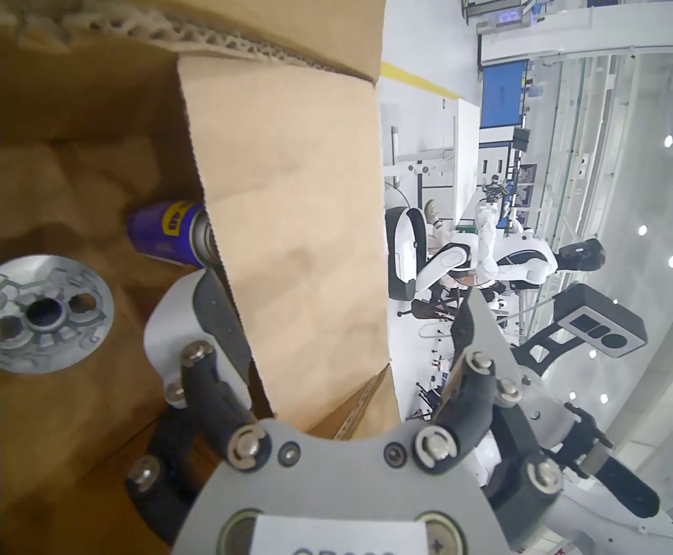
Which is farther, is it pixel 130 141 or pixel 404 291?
pixel 404 291

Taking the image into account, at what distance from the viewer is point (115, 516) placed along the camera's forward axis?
0.450 feet

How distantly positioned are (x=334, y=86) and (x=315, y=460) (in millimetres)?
151

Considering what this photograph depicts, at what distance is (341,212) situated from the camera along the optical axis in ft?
0.480

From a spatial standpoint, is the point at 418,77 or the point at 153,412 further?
the point at 418,77

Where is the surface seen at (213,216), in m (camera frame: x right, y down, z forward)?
(-0.049, -0.023, 0.093)

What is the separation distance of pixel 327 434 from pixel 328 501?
0.463 feet

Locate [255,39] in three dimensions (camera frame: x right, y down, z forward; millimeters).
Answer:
(-32, -84, 84)

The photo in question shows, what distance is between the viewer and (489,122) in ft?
15.967

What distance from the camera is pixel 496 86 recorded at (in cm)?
455.7

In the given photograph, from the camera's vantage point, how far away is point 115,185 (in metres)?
0.165

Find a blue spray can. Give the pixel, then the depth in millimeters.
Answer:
[165,230], 141 millimeters

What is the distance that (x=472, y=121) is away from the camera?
145.2cm

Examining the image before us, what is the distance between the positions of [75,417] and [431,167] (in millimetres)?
1551

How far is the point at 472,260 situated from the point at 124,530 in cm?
189.1

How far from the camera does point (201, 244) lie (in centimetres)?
13.0

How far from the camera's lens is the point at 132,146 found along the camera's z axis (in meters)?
0.168

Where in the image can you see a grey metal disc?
[50,315]

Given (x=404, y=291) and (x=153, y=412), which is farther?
(x=404, y=291)
